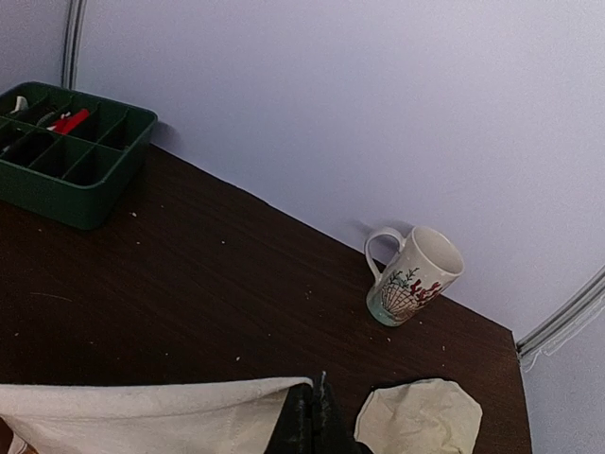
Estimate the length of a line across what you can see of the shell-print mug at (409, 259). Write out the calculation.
Physical size ~ 14.3 cm
Edge pixels: (368, 295), (441, 233)
Apparent size = sqrt((441 - 368)**2 + (295 - 233)**2) = 96 px
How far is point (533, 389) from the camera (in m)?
0.496
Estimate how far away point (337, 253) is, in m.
0.541
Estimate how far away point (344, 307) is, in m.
0.454
